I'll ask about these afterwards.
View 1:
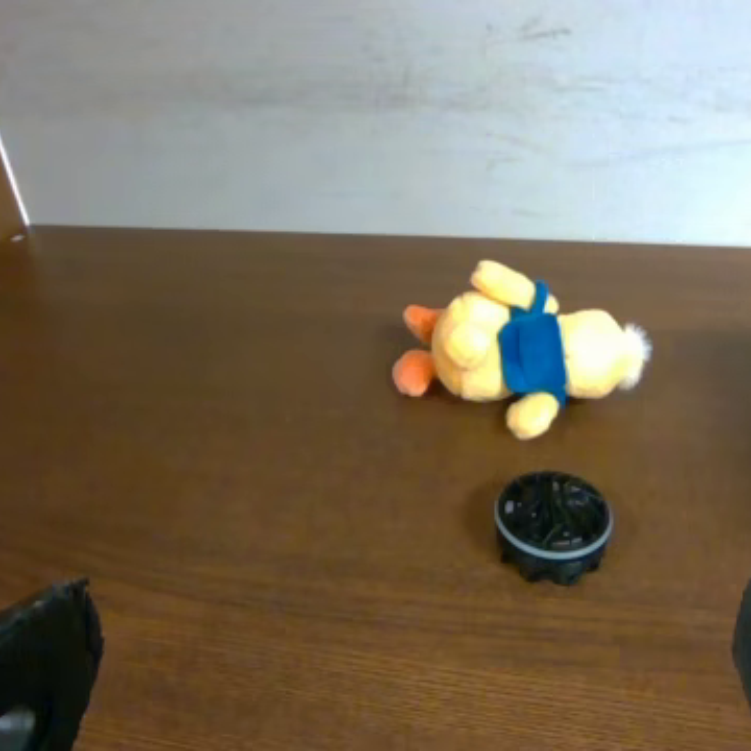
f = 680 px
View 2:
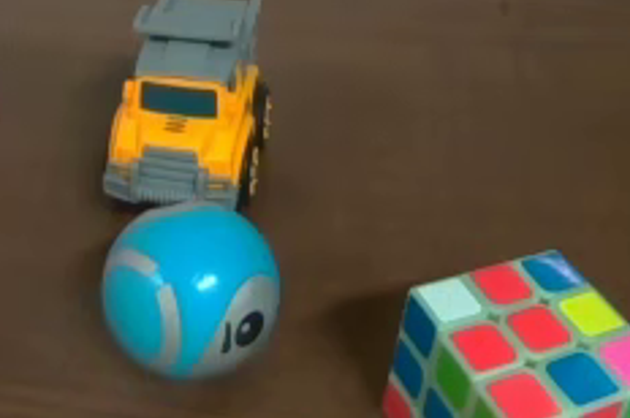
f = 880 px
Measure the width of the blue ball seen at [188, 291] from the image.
Just about 5.8 centimeters.
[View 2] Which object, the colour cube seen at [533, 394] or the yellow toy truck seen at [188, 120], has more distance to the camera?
The yellow toy truck, I'd say.
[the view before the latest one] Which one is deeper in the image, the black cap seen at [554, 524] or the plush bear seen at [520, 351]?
The plush bear is further away.
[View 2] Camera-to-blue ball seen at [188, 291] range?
Maybe 27.4 centimeters.
